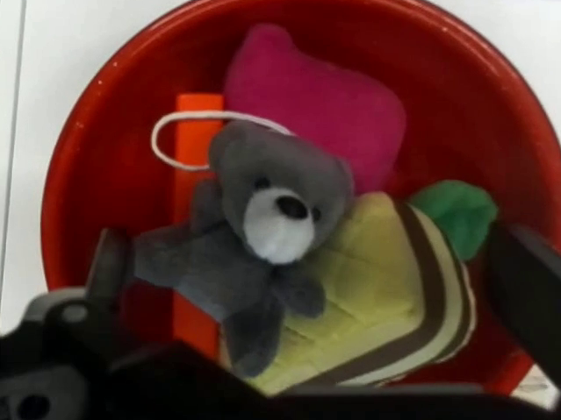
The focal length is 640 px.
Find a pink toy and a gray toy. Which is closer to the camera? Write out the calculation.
Pink toy: pixel (327, 102), depth: about 20.0 cm
Gray toy: pixel (221, 257), depth: about 17.9 cm
Depths: 17.9 < 20.0
Closer to the camera: gray toy
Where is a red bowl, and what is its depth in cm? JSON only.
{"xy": [362, 24], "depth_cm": 19.7}
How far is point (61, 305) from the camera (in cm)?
11.5
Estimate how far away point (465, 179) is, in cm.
22.0
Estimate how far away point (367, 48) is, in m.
0.208
